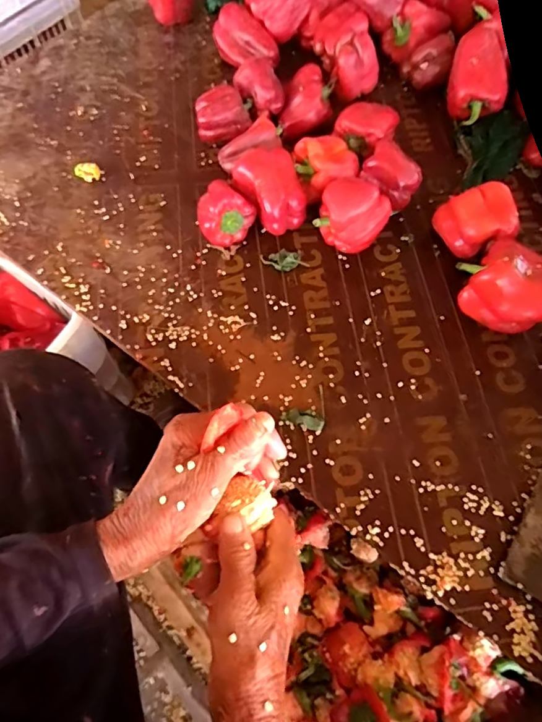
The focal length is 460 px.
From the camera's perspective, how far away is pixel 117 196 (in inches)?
23.22

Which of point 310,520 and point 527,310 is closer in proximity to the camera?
point 527,310

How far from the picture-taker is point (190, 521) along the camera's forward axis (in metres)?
0.262

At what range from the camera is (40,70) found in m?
0.688

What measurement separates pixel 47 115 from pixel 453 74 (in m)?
0.557

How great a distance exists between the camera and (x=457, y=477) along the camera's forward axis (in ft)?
1.442

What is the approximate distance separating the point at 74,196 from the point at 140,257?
0.442ft

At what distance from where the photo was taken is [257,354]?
50.0cm

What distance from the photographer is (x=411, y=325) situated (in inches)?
20.14

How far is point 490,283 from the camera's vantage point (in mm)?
459

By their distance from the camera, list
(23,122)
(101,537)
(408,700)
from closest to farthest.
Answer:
(101,537) < (408,700) < (23,122)

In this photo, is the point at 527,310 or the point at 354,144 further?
the point at 354,144

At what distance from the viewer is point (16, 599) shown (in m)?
0.244

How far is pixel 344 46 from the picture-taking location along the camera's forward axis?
0.607m

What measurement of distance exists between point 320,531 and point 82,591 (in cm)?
30.3

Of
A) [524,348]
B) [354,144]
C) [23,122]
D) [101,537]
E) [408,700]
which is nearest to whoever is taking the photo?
[101,537]

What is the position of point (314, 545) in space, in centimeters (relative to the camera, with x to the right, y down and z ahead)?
(4.8, 20.6, 51.0)

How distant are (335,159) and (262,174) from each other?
90mm

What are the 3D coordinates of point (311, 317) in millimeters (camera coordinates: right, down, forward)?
(46, -49, 518)

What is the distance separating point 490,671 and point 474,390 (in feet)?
0.864

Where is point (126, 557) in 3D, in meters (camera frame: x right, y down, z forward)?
(-0.082, 0.111, 0.259)

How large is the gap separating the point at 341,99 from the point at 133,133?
293mm
